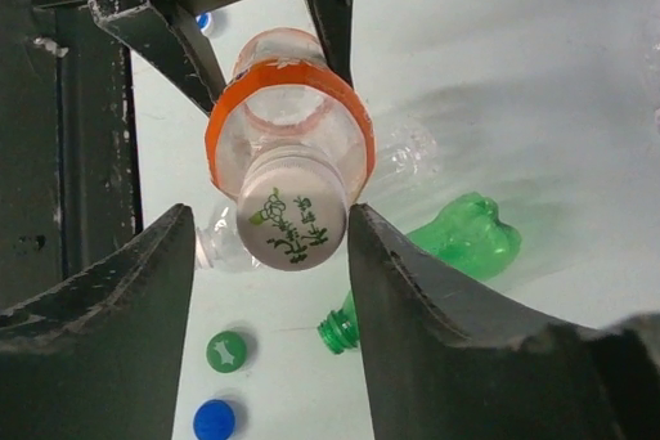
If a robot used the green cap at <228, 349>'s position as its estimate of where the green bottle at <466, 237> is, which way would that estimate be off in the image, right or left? Left.
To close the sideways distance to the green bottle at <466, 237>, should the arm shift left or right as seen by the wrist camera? Right.
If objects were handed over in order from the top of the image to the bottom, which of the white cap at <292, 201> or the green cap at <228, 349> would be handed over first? The white cap.
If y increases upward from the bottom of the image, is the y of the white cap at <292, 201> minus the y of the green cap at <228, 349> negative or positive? Positive.
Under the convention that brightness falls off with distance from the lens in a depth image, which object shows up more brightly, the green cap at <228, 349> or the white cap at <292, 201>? The white cap.
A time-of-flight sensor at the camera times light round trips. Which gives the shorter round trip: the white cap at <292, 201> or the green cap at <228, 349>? The white cap.
